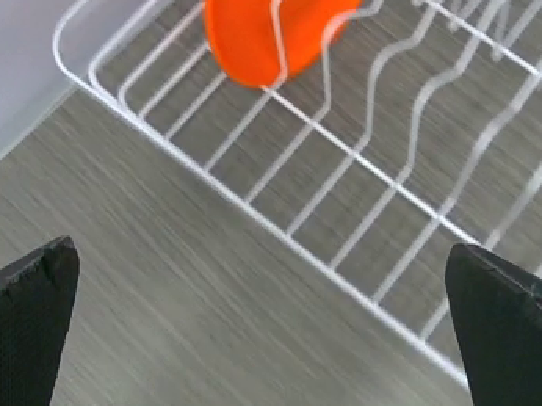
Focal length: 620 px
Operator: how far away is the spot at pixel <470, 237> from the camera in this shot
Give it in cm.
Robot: Approx. 35.3cm
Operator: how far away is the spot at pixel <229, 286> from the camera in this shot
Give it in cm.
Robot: Approx. 35.1cm
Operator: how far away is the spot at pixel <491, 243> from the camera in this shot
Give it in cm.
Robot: Approx. 35.1cm
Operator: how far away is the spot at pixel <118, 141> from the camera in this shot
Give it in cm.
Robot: Approx. 37.4cm
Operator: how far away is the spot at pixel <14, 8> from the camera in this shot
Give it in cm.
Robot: Approx. 32.8cm
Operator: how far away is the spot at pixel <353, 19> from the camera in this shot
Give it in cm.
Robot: Approx. 38.9cm
